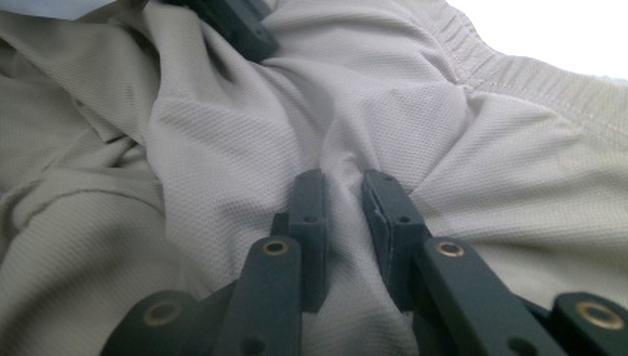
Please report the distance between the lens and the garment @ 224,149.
104 mm

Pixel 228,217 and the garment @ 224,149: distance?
25 mm

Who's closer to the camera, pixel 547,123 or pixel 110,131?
pixel 547,123

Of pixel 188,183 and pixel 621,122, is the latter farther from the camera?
yes

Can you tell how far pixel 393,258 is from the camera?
79 mm

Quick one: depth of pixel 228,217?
91 mm

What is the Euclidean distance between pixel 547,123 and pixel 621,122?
30 mm

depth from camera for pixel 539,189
114 mm

